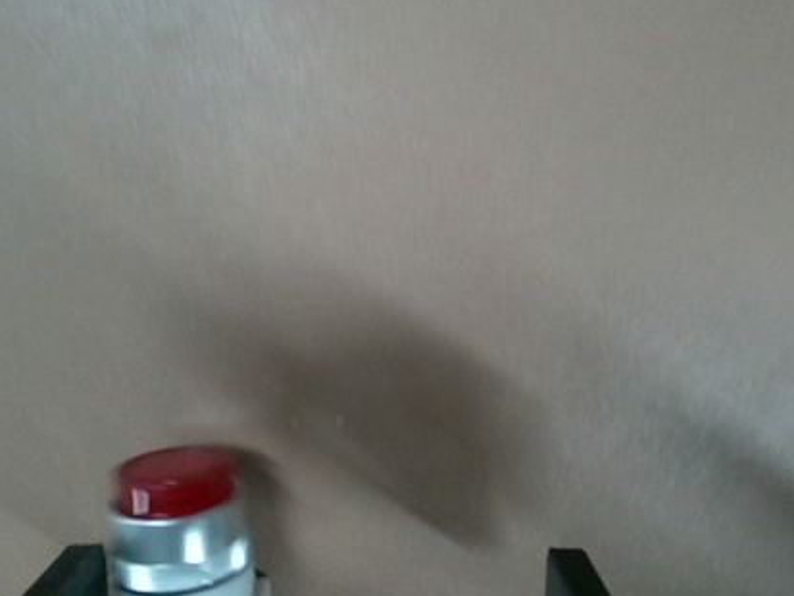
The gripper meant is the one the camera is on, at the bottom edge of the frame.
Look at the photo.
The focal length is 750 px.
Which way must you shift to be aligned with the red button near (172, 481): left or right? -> left
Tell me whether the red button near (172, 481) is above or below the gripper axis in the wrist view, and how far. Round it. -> up 3 cm
